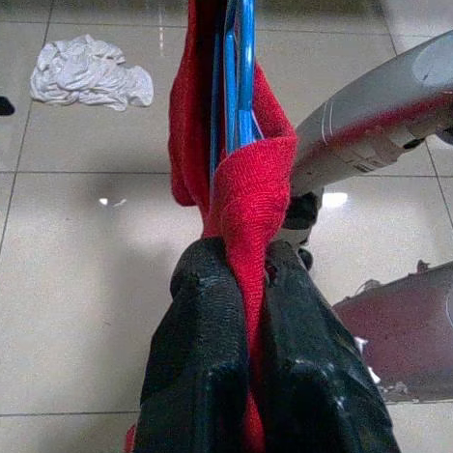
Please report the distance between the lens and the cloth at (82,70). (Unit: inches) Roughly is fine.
Its depth is about 44 inches.
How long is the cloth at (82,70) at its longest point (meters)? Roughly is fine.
I'd say 0.33 meters.
